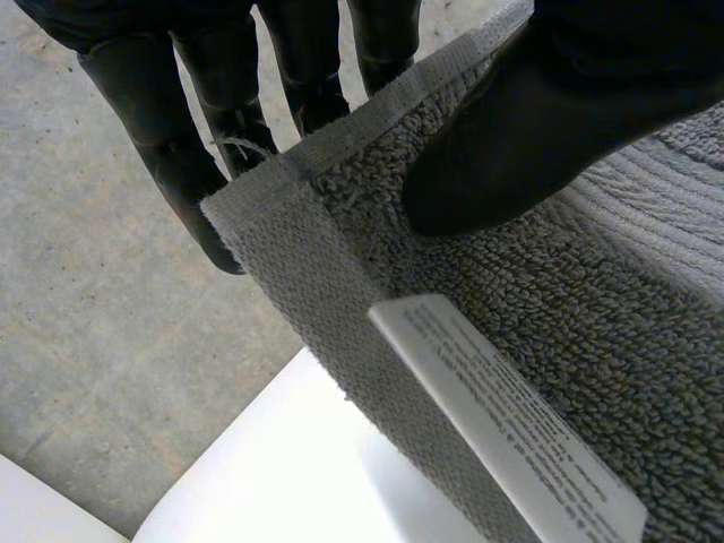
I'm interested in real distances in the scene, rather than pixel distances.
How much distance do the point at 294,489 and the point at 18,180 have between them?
1.332ft

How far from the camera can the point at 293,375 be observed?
0.474 metres

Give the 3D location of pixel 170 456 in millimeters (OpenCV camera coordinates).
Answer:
(-216, 203, 494)

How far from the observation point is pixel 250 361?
0.511 metres

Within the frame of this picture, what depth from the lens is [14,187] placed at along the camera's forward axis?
0.436m

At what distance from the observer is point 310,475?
0.288 m

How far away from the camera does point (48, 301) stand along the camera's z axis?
452mm

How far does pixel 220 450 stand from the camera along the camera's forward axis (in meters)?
0.466

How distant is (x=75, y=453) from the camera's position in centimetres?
46.7

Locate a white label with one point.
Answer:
(509, 430)

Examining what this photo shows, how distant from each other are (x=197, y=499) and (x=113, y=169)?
0.339m

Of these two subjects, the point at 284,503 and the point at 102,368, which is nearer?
the point at 284,503

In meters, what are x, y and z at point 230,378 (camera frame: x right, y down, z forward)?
(-0.152, 0.118, 0.507)

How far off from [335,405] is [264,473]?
0.256 ft

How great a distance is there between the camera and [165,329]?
0.484 meters

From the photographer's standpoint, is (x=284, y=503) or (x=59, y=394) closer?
(x=284, y=503)

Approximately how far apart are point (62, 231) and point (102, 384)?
165 millimetres
